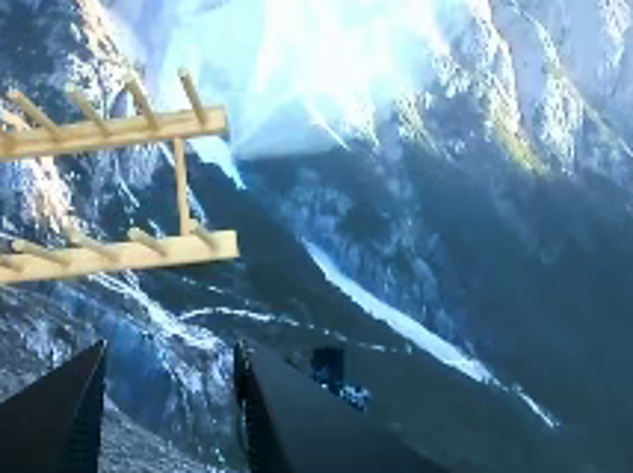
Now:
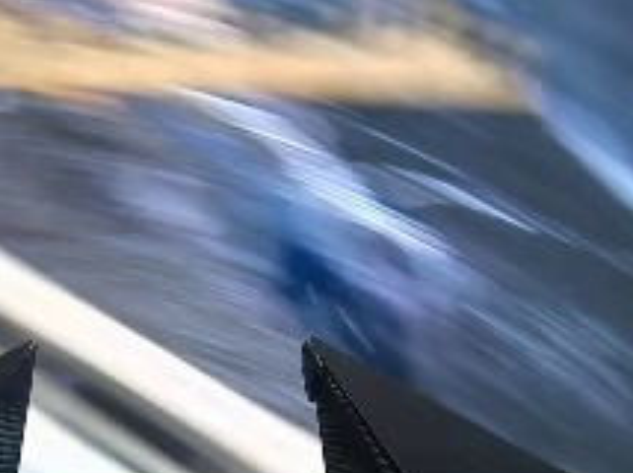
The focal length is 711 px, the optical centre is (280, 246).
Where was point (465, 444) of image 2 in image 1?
on the gripper
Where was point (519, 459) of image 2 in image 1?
on the gripper
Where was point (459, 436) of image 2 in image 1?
on the gripper
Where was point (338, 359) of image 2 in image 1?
on the gripper
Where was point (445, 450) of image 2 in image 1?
on the gripper
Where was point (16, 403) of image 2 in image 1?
on the gripper
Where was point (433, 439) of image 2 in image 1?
on the gripper
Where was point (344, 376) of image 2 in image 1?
on the gripper
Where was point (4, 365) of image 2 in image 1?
on the gripper
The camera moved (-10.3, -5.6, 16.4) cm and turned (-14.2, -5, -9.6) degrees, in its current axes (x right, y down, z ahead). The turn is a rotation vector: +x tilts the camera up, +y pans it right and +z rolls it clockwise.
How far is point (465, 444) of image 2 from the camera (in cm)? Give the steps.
In image 1: it moves with the camera, so can't triangulate
Estimated depth ≈ 11.1 cm
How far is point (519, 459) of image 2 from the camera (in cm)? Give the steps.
In image 1: it moves with the camera, so can't triangulate
Estimated depth ≈ 10.7 cm
